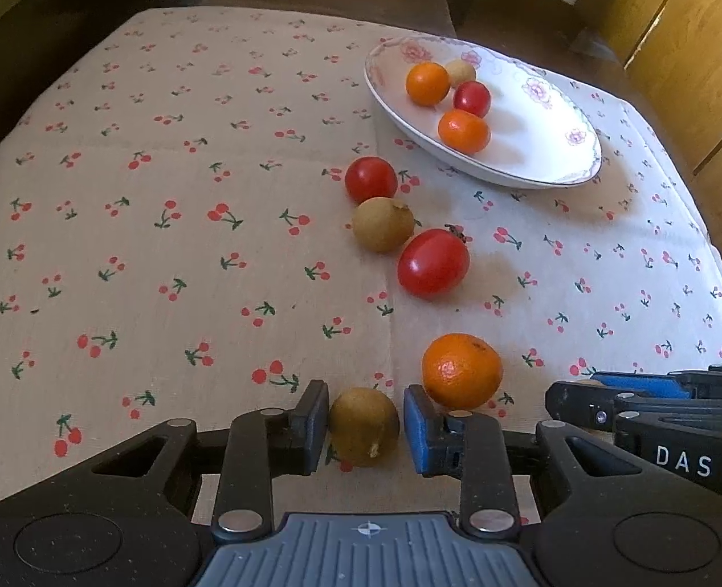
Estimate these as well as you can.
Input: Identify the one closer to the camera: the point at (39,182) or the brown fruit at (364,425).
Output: The brown fruit at (364,425).
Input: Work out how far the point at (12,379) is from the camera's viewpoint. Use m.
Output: Roughly 0.138 metres.
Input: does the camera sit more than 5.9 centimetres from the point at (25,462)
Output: yes
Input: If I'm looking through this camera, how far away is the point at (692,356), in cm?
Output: Close to 23.0 centimetres.
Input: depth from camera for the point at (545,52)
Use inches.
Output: Depth: 40.2 inches.
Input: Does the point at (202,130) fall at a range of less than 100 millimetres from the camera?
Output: no
